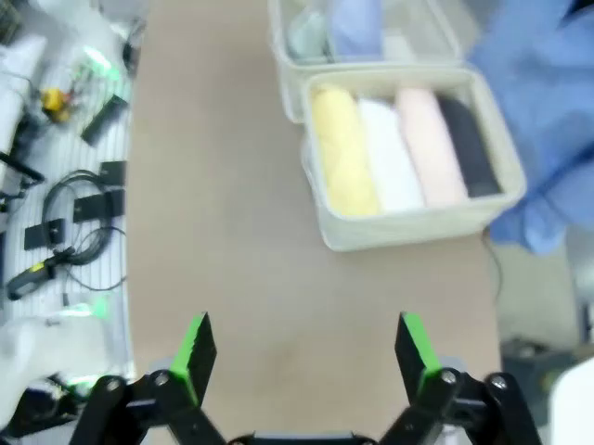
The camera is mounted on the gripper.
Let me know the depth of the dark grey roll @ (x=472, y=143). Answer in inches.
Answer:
18.3 in.
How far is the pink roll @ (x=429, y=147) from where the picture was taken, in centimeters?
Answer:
45.5 cm.
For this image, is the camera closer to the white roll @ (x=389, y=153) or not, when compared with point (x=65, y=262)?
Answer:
Yes.
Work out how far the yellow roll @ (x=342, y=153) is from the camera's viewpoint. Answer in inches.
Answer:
17.8 in.
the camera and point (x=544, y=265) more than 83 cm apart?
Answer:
Yes.
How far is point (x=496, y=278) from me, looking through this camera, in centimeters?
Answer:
139.7 cm.
